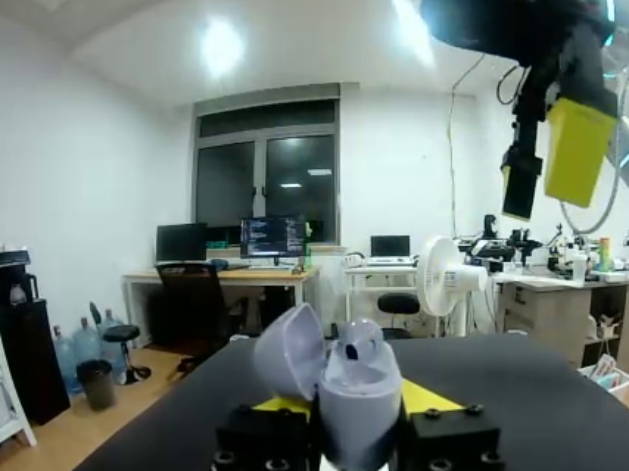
3D distance between the point at (361, 292) and the point at (255, 165) (feet)	6
distance camera to the point at (246, 295) (feet)	8
the point at (128, 127) distance from viewpoint (feet)	8
true distance the point at (246, 295) to the point at (243, 33) (feet)	7
front-most of the point at (445, 461), the point at (243, 33)	point at (445, 461)
